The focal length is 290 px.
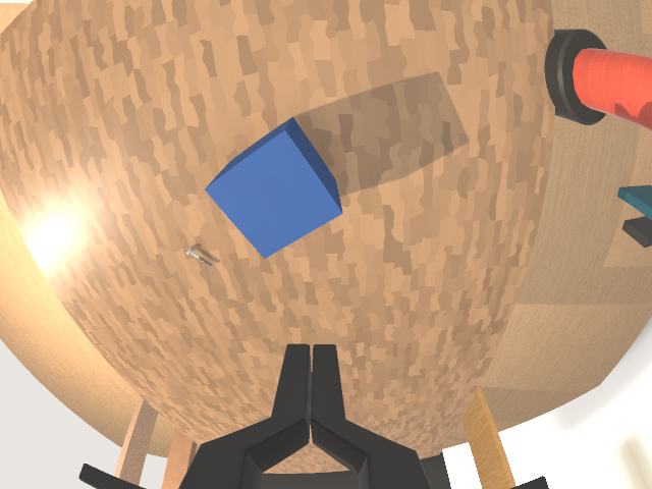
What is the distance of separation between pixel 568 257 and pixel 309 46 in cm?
213.4

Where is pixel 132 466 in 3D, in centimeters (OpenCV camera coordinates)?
(-85.4, 98.0, 82.4)

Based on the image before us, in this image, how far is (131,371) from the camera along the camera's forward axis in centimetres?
36.5

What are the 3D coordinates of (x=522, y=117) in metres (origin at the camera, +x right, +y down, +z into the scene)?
(0.166, -0.107, 0.192)

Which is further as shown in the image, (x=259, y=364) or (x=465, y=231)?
(x=259, y=364)

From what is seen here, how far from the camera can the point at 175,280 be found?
268 mm

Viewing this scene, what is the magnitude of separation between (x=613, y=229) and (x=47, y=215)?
2688mm

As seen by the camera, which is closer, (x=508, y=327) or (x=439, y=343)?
(x=439, y=343)

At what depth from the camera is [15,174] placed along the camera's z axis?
7.36 inches

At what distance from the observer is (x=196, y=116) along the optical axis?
18.8 centimetres

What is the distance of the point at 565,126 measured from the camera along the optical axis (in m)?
1.048

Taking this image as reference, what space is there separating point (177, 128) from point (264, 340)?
239mm

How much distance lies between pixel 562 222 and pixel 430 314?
5.533ft

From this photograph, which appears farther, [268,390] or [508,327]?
[508,327]

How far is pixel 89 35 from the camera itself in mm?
136

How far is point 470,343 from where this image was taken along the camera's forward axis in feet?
1.128

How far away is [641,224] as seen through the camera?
1.267 metres

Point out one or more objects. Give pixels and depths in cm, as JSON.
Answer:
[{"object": "bolt", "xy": [199, 257], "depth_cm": 24.8}, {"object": "cube", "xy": [277, 189], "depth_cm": 16.2}]
